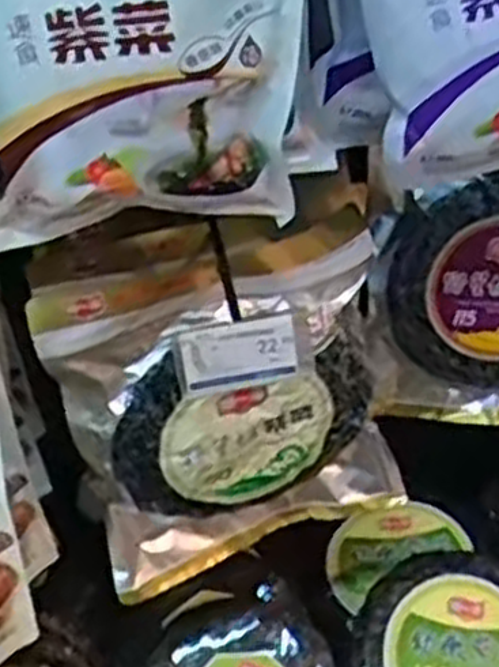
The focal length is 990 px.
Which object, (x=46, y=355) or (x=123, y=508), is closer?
(x=46, y=355)

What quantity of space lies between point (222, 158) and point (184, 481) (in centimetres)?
31.1

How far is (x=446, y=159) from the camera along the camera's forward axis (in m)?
0.642

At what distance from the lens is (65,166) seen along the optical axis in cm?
58.4

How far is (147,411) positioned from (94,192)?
0.702 ft

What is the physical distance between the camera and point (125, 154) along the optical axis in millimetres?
580

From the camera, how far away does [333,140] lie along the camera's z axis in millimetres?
671

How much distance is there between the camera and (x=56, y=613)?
1.069 meters

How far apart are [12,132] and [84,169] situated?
45 mm

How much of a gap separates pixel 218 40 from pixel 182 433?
331 mm

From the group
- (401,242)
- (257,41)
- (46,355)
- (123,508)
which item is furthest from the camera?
(401,242)

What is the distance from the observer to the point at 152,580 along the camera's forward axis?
2.833ft

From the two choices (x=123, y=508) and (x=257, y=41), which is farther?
(x=123, y=508)

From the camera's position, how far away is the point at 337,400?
2.697ft

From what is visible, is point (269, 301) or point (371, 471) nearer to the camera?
point (269, 301)

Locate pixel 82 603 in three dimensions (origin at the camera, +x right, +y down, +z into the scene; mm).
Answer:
(-173, 281, 1072)

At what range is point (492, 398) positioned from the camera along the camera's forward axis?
1.011 metres

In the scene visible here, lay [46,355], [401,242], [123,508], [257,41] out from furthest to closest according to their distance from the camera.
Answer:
1. [401,242]
2. [123,508]
3. [46,355]
4. [257,41]

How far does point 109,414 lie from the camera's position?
29.73 inches

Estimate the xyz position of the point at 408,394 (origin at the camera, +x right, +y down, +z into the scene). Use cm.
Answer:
(16.5, 6.2, 102.4)

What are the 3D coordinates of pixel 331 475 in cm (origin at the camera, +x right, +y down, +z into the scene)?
(7.4, 12.7, 89.8)

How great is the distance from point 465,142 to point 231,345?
0.205 meters

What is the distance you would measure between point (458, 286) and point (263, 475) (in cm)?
27.1
